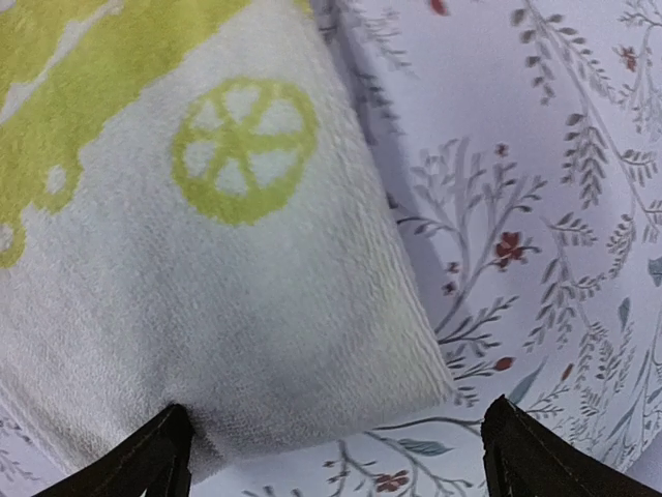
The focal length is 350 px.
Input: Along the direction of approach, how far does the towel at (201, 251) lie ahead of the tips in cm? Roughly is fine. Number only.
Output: 1
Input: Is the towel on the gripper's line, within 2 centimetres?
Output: no
